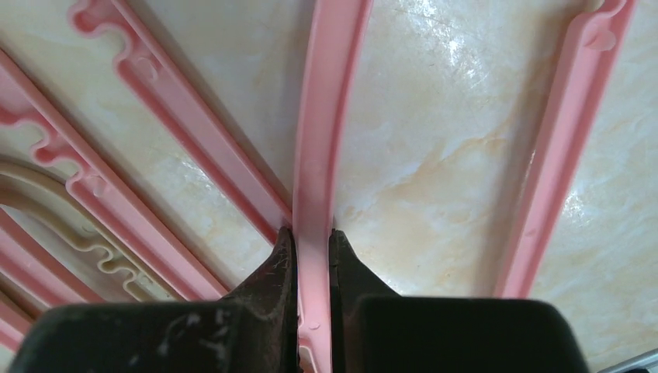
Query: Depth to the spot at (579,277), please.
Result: 18.9 cm.
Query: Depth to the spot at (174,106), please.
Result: 11.4 cm.
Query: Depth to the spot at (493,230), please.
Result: 16.2 cm.
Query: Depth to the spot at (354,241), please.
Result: 15.8 cm.
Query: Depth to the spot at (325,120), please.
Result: 12.1 cm.
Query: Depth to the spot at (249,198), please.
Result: 13.8 cm.
